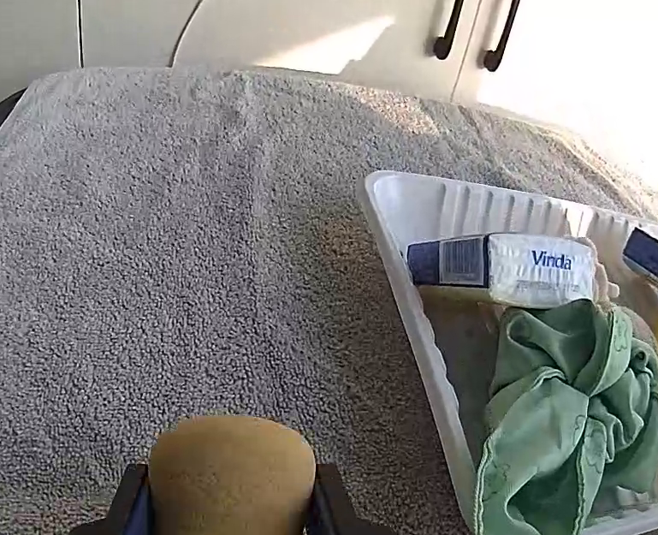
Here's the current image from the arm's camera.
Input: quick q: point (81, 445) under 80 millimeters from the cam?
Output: No
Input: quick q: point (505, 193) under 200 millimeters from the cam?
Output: No
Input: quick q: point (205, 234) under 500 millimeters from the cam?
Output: Yes
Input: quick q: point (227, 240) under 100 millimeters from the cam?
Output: No
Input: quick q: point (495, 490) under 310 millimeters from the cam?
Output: Yes
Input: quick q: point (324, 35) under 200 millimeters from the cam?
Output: No
